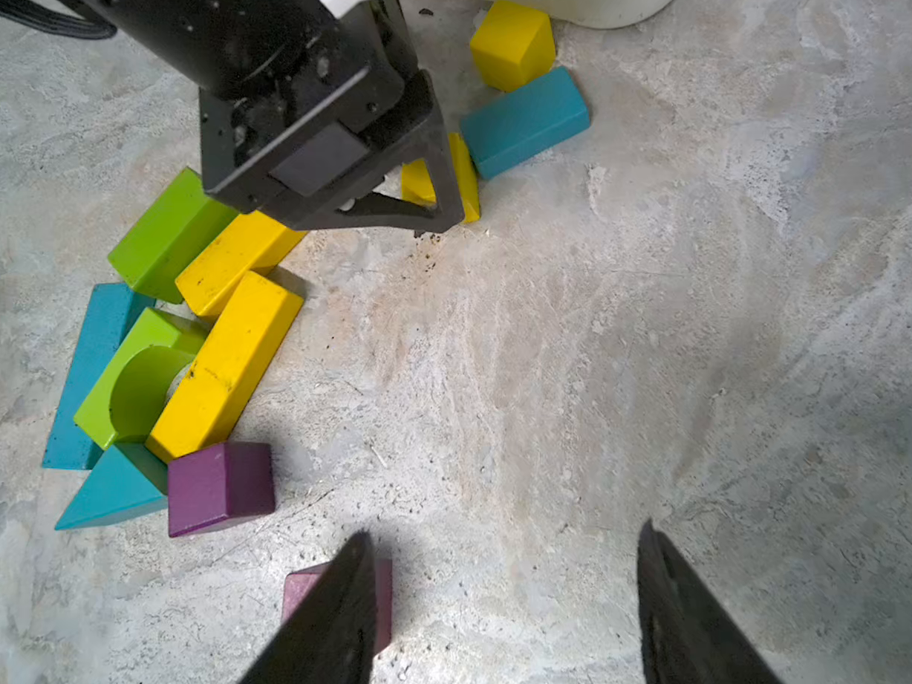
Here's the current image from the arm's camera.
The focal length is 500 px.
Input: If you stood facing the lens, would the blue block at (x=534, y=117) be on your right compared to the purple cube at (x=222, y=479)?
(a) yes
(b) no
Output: b
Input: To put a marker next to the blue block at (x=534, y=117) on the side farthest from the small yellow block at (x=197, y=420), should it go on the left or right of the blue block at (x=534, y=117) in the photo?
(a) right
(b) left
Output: a
